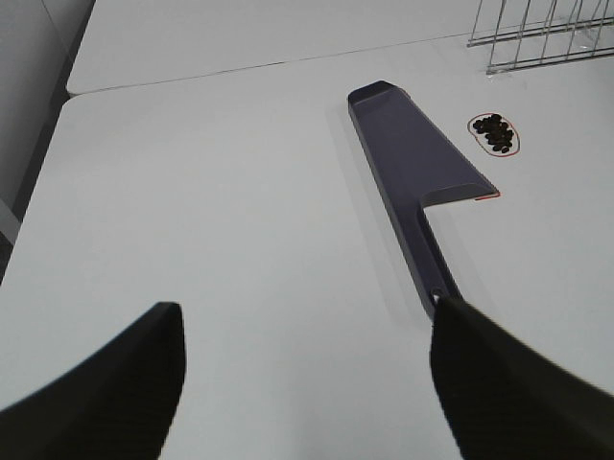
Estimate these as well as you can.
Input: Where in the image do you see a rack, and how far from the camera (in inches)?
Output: 547,38, 25 inches
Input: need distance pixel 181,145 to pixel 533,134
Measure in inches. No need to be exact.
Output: 16
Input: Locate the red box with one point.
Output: red box not visible
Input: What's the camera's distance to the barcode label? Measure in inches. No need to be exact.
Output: not in the image
